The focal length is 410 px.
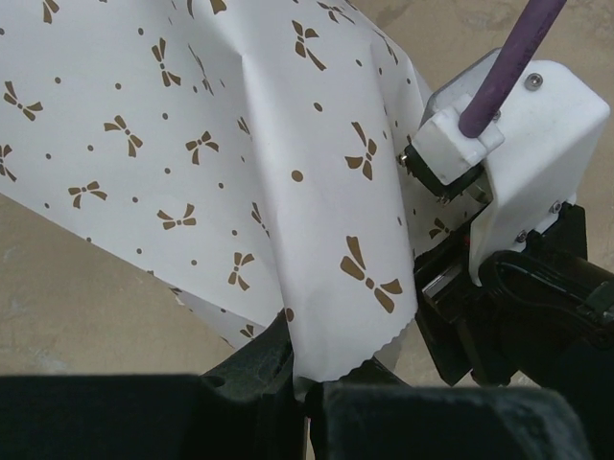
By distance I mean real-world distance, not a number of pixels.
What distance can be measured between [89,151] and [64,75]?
0.031 metres

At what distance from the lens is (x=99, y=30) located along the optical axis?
163 millimetres

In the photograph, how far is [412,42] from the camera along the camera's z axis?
33.8 cm

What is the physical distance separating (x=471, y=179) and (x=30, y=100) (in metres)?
0.177

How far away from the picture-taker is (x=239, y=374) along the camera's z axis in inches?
3.07

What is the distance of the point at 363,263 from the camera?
3.78 inches

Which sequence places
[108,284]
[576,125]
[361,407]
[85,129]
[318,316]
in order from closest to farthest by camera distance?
[361,407], [318,316], [576,125], [85,129], [108,284]

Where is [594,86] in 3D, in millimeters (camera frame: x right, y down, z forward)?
(250, -125, 341)

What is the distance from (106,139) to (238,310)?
0.087 meters

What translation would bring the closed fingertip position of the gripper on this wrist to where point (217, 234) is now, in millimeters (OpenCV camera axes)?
(-37, -24, 14)

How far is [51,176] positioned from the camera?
0.180 meters

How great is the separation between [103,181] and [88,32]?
0.058 metres

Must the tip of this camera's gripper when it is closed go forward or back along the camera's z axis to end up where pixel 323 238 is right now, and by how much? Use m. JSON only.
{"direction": "back", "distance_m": 0.055}

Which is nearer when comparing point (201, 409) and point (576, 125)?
point (201, 409)

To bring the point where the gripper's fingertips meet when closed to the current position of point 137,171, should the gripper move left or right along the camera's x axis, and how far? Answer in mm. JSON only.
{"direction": "left", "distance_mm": 70}

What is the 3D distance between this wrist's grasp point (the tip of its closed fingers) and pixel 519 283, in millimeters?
79

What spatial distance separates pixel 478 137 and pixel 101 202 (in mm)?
147

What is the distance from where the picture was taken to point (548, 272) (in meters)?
0.152

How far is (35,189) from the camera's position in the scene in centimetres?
18.4

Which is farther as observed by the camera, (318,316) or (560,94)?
(560,94)

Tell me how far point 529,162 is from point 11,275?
0.350 meters

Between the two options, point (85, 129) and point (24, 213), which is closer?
point (85, 129)

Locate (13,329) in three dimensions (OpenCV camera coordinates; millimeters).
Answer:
(-214, 73, 314)

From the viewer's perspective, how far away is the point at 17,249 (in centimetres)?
31.8

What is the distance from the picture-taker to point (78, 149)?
17.5 cm

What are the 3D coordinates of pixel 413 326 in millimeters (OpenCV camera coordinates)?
(87, 78, 327)

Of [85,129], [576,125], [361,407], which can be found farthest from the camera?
[85,129]
